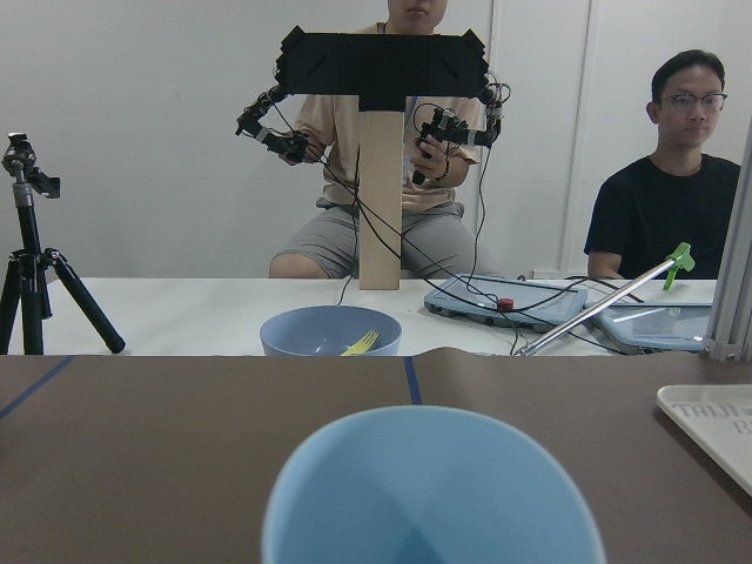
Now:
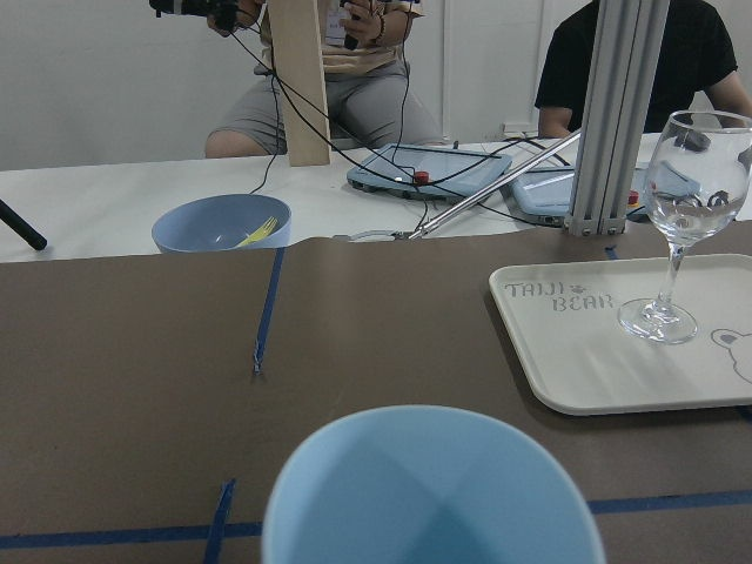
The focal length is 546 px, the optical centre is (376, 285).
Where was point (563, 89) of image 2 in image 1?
[612, 237]
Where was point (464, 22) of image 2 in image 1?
[498, 178]
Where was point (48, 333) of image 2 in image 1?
[180, 427]
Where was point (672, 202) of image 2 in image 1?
out of view
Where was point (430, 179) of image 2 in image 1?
[514, 306]
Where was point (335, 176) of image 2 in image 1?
[409, 301]
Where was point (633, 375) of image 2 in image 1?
out of view
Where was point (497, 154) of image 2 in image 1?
[572, 288]
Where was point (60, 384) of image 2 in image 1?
[210, 484]
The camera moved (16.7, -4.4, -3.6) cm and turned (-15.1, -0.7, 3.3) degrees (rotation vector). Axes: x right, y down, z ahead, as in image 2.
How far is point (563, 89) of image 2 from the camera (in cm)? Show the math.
In image 1: (612, 237)
Lens distortion: small
Corrected for the turn = (612, 237) rotated by (15.1, 0.7, -3.3) degrees = (628, 69)
Disparity in x = 628 - 563 = 65 px
Pixels from centre = 628 - 376 = 252 px
Depth = (focal length × move right - pixels from centre × move ahead) / disparity = (546 × 16.7 - 252 × (-3.6)) / 65 = (9118.2 - (-907.2)) / 65 = 10025.4 / 65 = 154.2 cm
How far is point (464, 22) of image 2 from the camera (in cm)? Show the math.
In image 1: (498, 178)
Lens distortion: small
Corrected for the turn = (498, 178) rotated by (15.1, 0.7, -3.3) degrees = (506, 8)
Disparity in x = 506 - 464 = 42 px
Pixels from centre = 506 - 376 = 130 px
Depth = (focal length × move right - pixels from centre × move ahead) / disparity = (546 × 16.7 - 130 × (-3.6)) / 42 = (9118.2 - (-468)) / 42 = 9586.2 / 42 = 228.2 cm
